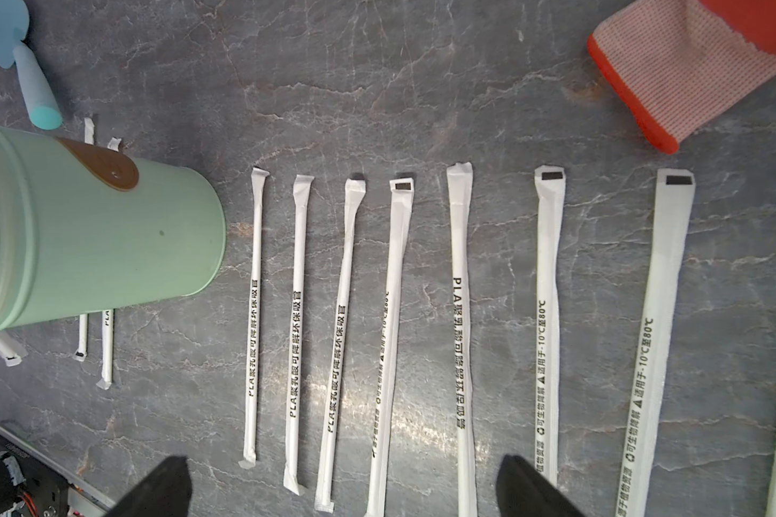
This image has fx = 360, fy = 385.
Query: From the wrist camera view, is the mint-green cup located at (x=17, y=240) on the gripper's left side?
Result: Yes
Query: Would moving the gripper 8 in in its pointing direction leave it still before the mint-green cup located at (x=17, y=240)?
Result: No
